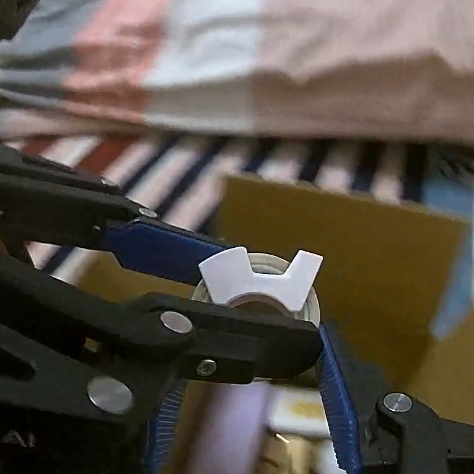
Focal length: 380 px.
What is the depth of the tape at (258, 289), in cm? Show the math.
Actual span ≈ 3.7 cm
Edges: (200, 265), (313, 289)
Apparent span = √((313 - 200)² + (289 - 265)²) = 116 px
Depth = focal length · actual span / apparent span = 380 · 3.7 / 116 = 12.1 cm
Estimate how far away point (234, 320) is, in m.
0.085
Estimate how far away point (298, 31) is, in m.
0.422
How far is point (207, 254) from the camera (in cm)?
12.8
